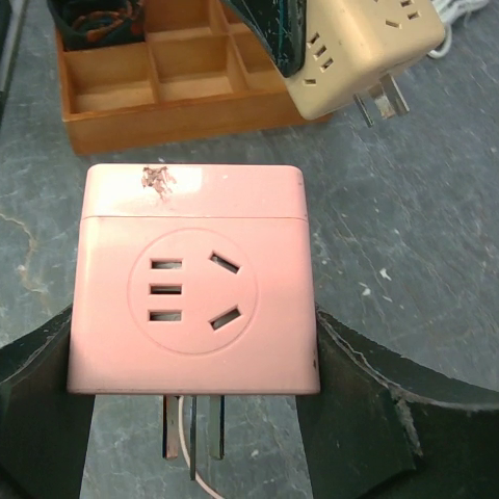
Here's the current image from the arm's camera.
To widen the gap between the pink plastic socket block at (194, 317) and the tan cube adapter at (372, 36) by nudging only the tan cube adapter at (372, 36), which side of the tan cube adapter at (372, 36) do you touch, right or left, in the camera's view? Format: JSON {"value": "left"}
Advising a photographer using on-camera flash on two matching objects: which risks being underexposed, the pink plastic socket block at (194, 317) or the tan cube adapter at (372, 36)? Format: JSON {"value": "the tan cube adapter"}
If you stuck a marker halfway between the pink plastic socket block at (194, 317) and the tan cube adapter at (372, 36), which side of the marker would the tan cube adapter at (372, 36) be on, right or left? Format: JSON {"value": "right"}
